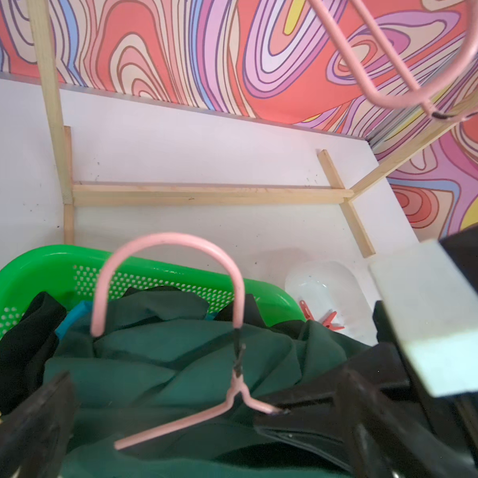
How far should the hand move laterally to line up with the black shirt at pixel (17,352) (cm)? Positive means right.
-18.7
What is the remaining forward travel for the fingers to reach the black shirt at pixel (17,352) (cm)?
12.8
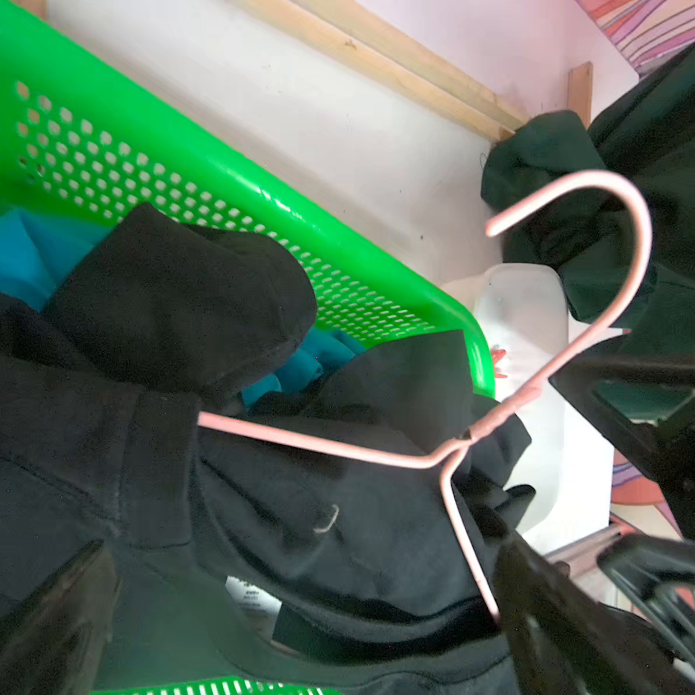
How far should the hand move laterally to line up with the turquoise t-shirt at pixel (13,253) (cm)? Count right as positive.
-11.0
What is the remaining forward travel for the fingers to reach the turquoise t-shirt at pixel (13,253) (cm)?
8.5
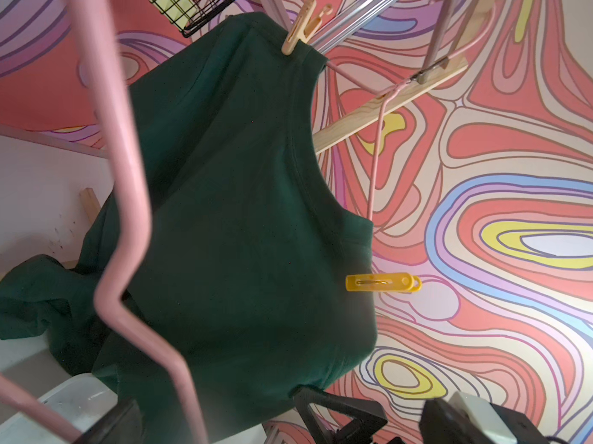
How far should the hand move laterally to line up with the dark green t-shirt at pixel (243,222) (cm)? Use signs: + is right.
-3.7
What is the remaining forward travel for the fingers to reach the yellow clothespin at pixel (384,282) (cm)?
12.3
